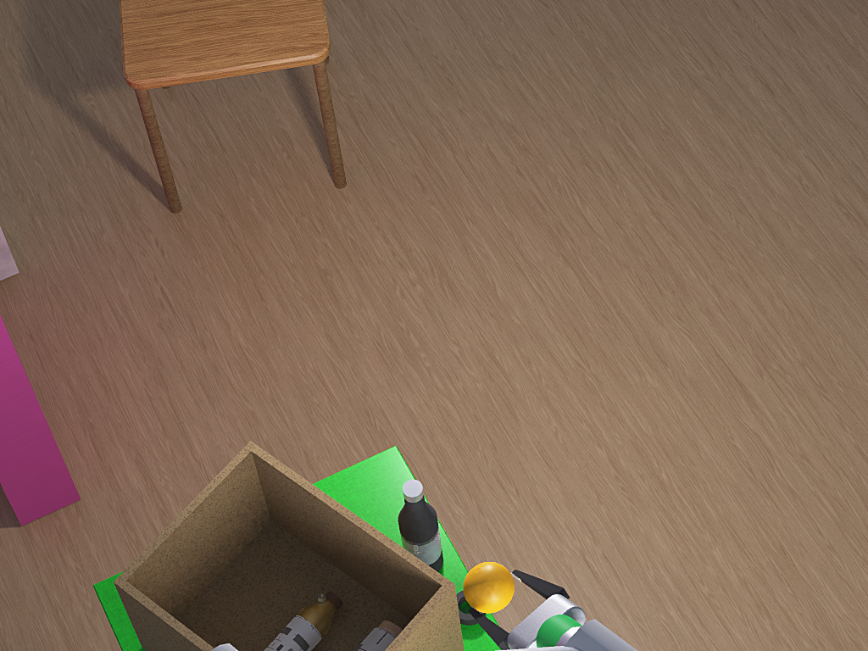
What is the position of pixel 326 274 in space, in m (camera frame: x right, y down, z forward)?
(-0.238, -0.114, 4.561)

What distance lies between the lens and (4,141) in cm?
484.8

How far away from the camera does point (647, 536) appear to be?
413.6cm

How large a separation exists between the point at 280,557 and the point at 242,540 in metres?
0.066

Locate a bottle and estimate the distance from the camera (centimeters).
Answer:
(420,526), 308.9 centimeters

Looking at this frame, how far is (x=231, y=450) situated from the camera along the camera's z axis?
4321 mm

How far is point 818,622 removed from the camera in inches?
157.59

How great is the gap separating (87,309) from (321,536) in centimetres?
154.8

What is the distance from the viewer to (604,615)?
4044mm

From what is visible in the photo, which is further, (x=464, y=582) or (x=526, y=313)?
(x=526, y=313)

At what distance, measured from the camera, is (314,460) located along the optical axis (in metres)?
4.293

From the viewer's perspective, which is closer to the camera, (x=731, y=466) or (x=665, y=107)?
(x=731, y=466)

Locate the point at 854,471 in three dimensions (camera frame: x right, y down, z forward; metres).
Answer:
(0.855, 0.298, 4.184)

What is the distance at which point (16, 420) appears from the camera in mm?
3975

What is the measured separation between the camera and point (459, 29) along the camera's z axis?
16.211 feet

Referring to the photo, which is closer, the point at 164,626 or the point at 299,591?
the point at 164,626

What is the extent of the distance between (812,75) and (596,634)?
8.381 feet

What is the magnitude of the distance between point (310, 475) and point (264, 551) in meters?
1.018
